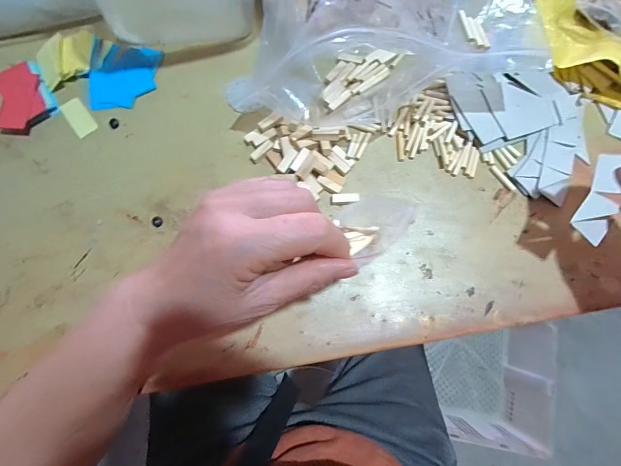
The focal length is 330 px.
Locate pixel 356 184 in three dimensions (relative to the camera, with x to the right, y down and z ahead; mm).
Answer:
(44, -46, 316)

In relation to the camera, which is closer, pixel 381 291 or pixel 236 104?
pixel 381 291

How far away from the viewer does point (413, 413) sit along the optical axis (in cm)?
46.5

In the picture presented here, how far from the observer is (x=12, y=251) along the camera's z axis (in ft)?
0.96

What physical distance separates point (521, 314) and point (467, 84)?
22.5 cm

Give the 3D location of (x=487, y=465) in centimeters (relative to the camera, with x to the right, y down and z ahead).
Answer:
(49.2, 64.5, 91.3)

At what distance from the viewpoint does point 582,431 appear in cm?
101.6

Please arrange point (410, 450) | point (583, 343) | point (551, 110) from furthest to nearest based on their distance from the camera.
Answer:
point (583, 343), point (410, 450), point (551, 110)

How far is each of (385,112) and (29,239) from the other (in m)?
0.35

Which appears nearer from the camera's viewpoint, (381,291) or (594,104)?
(381,291)

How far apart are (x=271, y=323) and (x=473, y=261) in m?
0.19

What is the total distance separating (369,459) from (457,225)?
25.6 centimetres

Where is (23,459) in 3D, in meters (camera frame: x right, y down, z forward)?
(-0.172, 0.136, 0.197)

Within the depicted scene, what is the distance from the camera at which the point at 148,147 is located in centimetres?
32.6

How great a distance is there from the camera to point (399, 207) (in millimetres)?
312

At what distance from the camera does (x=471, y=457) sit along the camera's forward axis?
2.973 ft

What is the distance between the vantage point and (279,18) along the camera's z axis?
332mm

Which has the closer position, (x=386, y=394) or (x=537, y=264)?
(x=537, y=264)

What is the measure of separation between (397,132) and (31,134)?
0.37 meters

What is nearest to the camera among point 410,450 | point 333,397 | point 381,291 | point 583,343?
point 381,291

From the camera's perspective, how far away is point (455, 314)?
0.946 feet

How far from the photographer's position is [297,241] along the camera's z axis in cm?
16.4

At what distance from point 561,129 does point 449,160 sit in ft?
0.40
